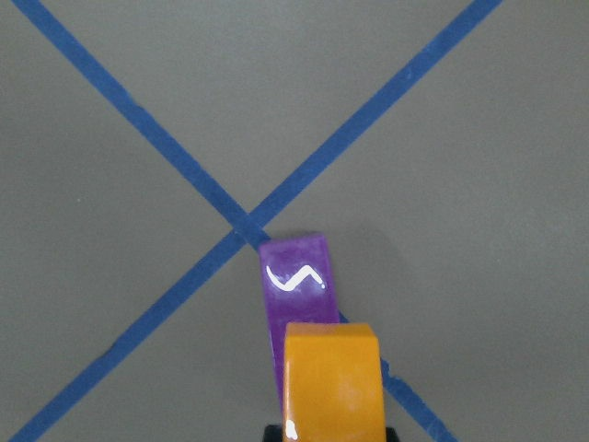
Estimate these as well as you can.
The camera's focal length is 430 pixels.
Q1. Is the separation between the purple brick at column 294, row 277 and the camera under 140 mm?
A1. No.

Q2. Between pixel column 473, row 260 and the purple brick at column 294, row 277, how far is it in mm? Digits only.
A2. 91

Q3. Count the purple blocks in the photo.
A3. There is one purple block.

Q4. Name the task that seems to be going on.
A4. stacking or placing blocks

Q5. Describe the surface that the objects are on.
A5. a grey surface with crossing blue lines

